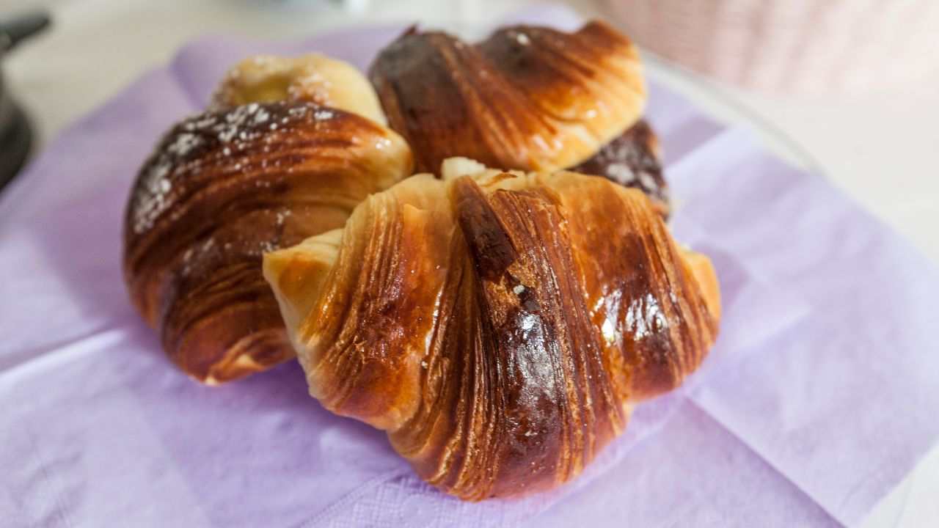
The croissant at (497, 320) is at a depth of 30.1 cm.
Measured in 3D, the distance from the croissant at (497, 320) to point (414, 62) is 11.2 cm.
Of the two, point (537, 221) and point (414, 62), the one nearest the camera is point (537, 221).
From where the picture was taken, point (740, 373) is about 38.1 cm away.
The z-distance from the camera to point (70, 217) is 43.7 cm.
